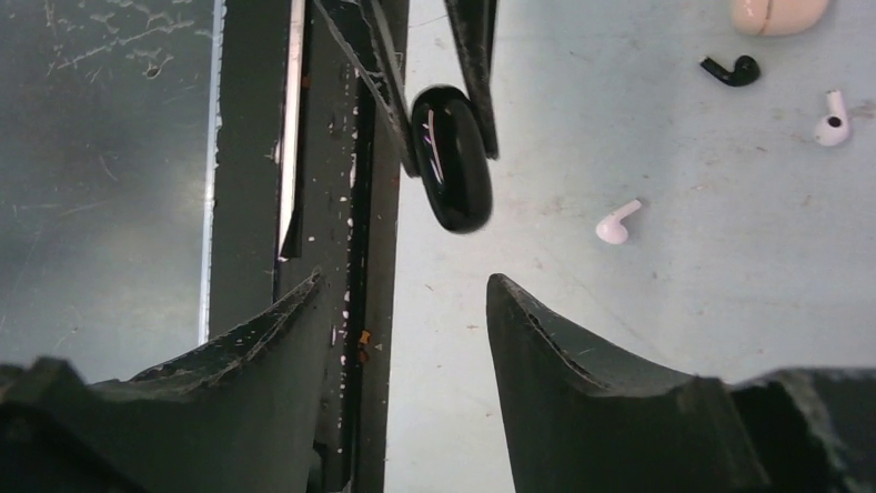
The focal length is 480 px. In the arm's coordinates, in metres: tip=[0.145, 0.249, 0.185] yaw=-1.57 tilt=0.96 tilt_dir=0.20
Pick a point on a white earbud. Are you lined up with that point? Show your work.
White earbud: at (612, 232)
Spot straight below the gripper: (486, 264)
Error right in the image ≈ 0.078 m
Error up in the image ≈ 0.019 m
Image right, in the arm's axes = (cos(yaw), sin(yaw)) = (cos(-1.57), sin(-1.57)) = (0.001, -1.000)
Image up, in the arm's axes = (-sin(yaw), cos(yaw)) = (1.000, 0.001)
Move = error right × image right + error up × image up = 0.078 × (0.001, -1.000) + 0.019 × (1.000, 0.001) = (0.019, -0.078) m
Goal = tip + move = (0.145, 0.249) + (0.019, -0.078) = (0.164, 0.171) m
Length of the move = √(0.019² + (-0.078)²) = 0.080 m
Lined up (within 0.02 m)? 0.080 ≥ 0.02, so no
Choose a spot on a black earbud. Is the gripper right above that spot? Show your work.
Black earbud: at (746, 71)
Spot straight below the gripper: (486, 264)
Error right in the image ≈ 0.152 m
Error up in the image ≈ 0.108 m
Image right, in the arm's axes = (cos(yaw), sin(yaw)) = (cos(-1.57), sin(-1.57)) = (0.001, -1.000)
Image up, in the arm's axes = (-sin(yaw), cos(yaw)) = (1.000, 0.001)
Move = error right × image right + error up × image up = 0.152 × (0.001, -1.000) + 0.108 × (1.000, 0.001) = (0.108, -0.152) m
Goal = tip + move = (0.145, 0.249) + (0.108, -0.152) = (0.253, 0.097) m
Length of the move = √(0.108² + (-0.152)²) = 0.186 m
Lined up (within 0.02 m)? 0.186 ≥ 0.02, so no
